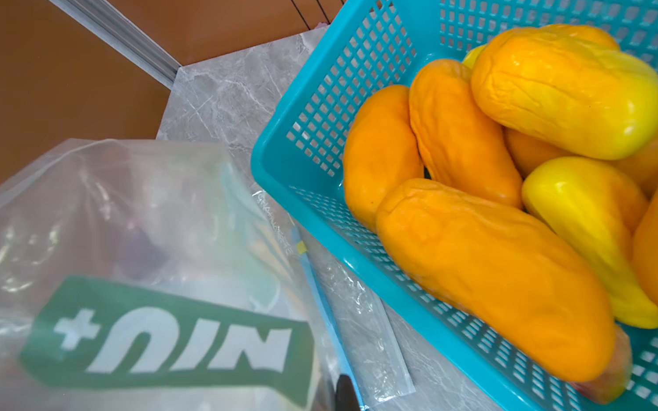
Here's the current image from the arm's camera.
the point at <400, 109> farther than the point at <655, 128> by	13.3cm.
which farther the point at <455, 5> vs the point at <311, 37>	The point at <311, 37>.
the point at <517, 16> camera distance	26.4cm.
